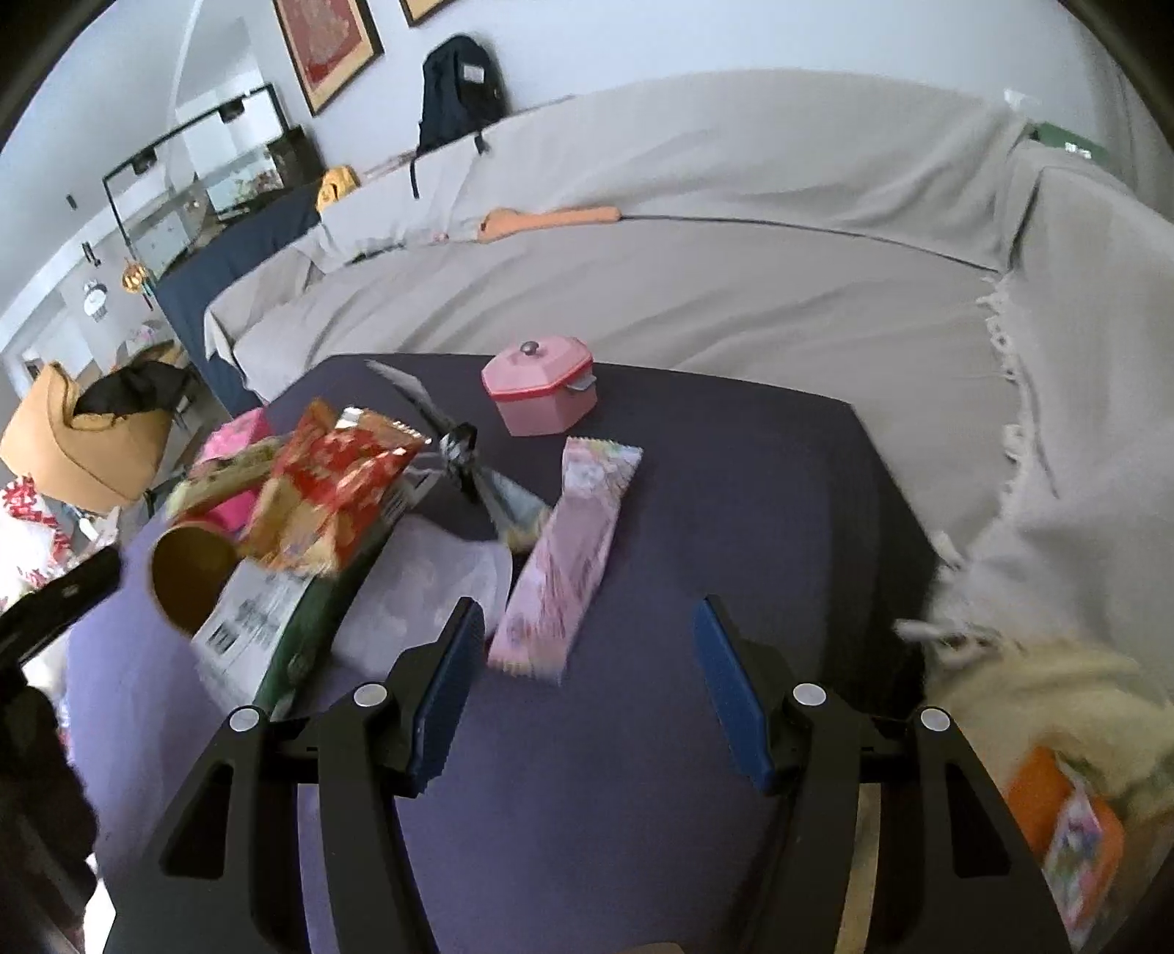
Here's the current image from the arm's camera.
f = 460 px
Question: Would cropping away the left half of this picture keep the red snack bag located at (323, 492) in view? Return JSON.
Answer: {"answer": "no"}

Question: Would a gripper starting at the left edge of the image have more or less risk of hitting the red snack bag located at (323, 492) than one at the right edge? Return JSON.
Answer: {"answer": "more"}

